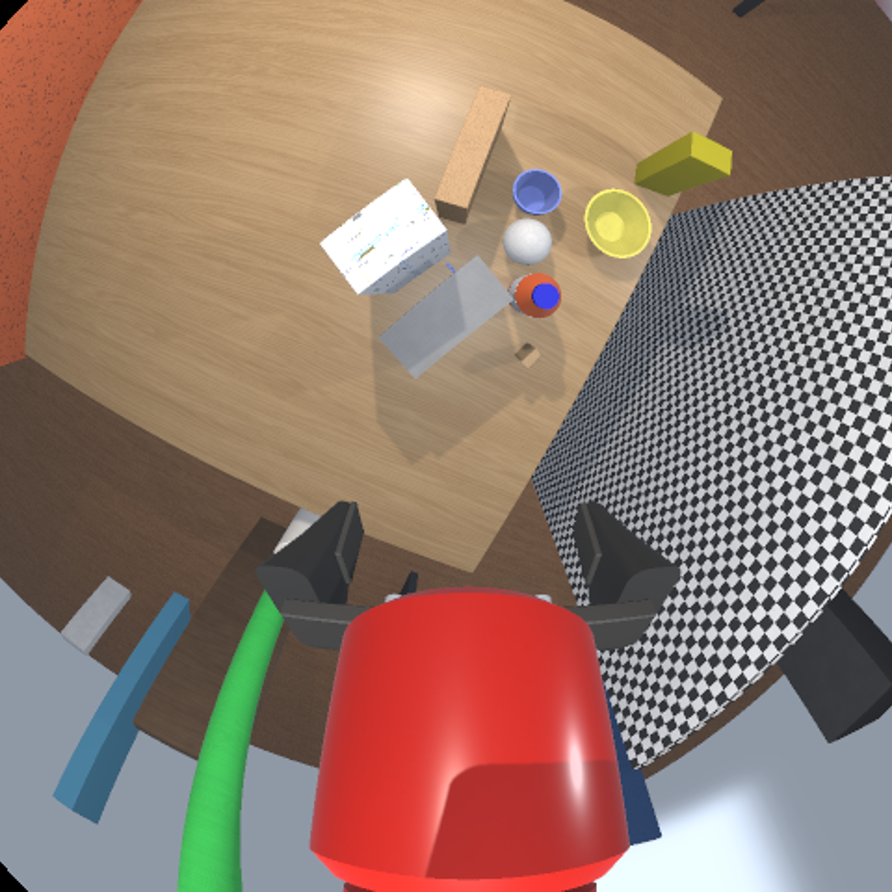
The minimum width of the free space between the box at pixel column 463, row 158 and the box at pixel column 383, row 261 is 17 millimetres.
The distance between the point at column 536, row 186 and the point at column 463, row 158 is 153 millimetres.
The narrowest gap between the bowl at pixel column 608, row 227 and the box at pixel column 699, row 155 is 36 millimetres.
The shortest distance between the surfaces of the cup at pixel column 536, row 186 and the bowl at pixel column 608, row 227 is 41 millimetres.
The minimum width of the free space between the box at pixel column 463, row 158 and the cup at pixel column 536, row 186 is 43 millimetres.
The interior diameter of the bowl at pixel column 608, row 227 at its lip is 96 millimetres.
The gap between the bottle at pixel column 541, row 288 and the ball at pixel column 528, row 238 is 14 millimetres.
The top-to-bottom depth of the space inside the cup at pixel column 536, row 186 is 48 millimetres.
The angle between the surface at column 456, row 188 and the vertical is 90°.
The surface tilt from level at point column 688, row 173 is 90°.
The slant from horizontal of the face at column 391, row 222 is 0°.
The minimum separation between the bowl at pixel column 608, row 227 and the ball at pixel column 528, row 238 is 52 millimetres.
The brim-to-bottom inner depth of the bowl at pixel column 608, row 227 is 34 millimetres.
